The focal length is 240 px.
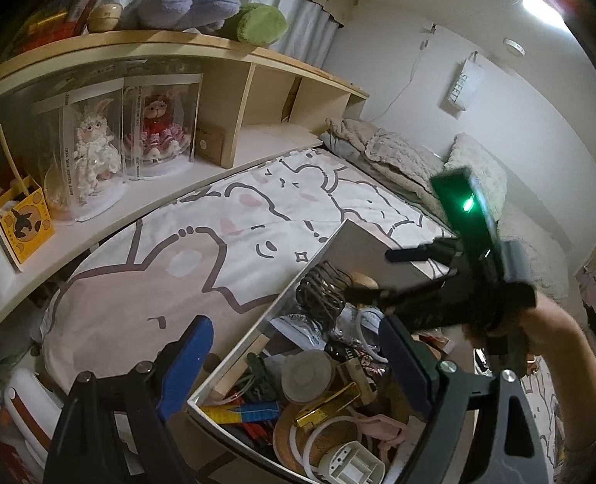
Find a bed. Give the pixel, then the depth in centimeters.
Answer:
[257,205], 46.4 centimeters

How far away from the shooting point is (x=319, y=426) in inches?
6.52

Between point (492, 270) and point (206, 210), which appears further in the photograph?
point (206, 210)

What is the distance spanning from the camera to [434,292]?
0.501 ft

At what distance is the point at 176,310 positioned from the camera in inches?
9.80

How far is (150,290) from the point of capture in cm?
25.1

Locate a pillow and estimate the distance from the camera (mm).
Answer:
(477, 171), 838 mm

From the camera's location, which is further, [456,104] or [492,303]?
[456,104]

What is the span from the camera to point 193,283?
28.6 centimetres

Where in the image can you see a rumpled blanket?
(388, 152)

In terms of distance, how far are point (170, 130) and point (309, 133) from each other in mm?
710

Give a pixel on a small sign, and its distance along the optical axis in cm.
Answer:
[464,86], 76.5 cm

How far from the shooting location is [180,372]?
73 mm

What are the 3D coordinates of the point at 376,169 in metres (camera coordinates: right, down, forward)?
(0.317, -0.293, 0.891)

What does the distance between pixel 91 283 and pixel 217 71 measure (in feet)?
1.443

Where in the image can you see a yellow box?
[22,221]

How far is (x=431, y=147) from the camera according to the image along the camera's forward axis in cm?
109.8

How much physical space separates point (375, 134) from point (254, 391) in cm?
103.1

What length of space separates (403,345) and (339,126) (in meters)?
0.989

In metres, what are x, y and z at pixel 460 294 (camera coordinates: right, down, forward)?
(0.113, 0.034, 0.133)

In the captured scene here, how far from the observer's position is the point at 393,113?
1.112 m

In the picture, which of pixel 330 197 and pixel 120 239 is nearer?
pixel 120 239
